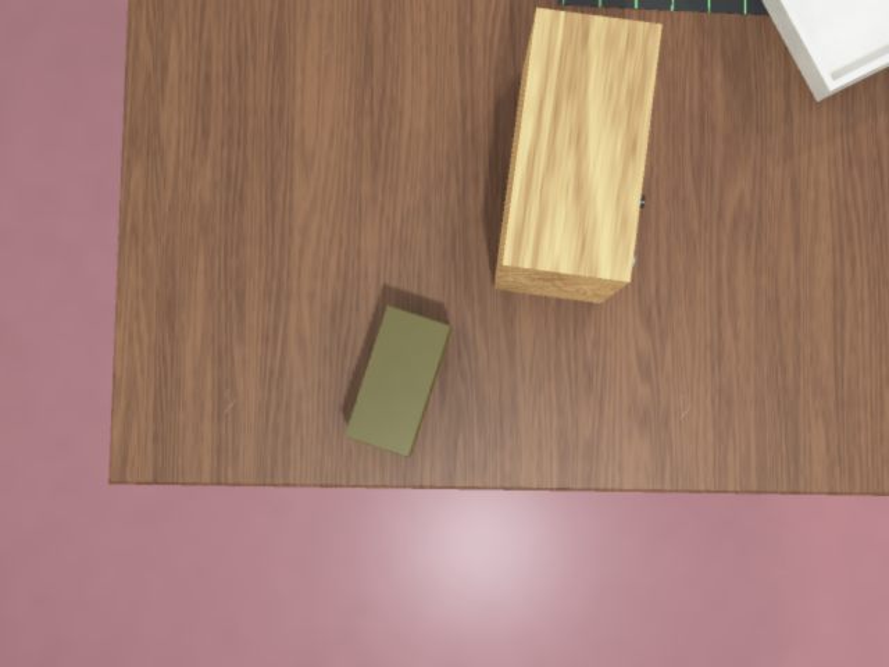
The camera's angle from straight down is 5°.
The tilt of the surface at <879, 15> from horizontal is 0°.
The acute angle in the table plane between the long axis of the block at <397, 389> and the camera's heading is 19°.
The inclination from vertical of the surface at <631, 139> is 90°.
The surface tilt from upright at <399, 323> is 90°.
